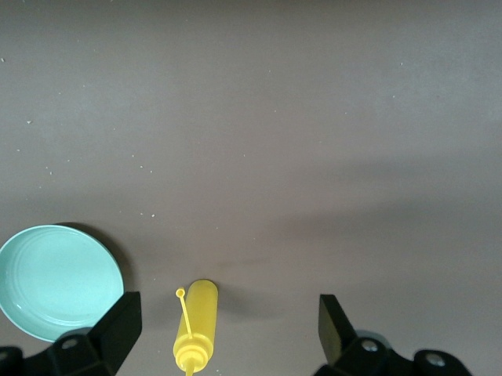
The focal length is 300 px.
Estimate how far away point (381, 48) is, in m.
0.42
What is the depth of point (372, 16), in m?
0.42
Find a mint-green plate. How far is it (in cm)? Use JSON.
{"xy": [61, 282], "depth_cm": 48.4}
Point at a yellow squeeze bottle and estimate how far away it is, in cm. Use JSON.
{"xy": [194, 344], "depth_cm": 35.0}
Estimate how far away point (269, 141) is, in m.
0.45
